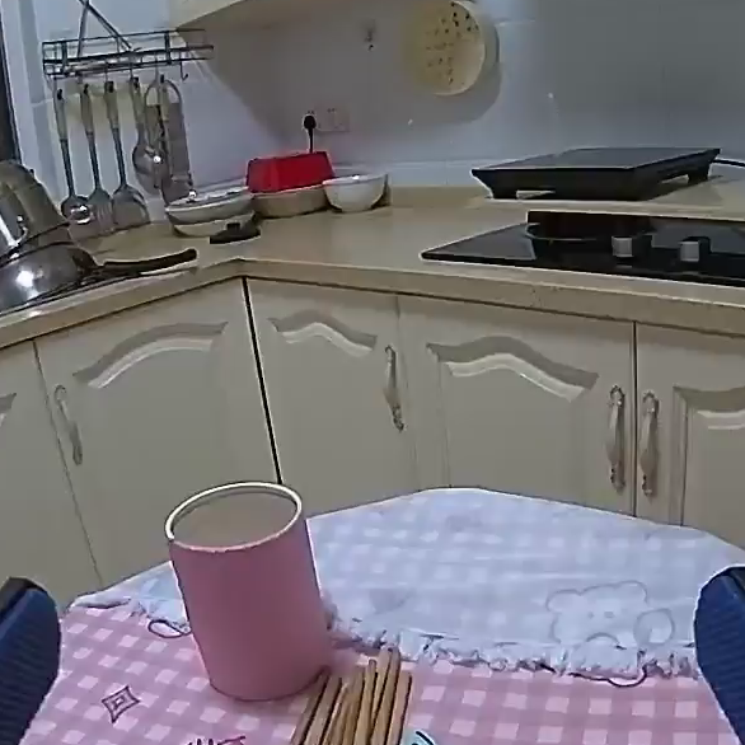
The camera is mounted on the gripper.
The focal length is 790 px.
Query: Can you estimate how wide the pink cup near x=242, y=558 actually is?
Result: approx. 7.7 cm
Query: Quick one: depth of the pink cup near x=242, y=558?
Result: approx. 40.7 cm
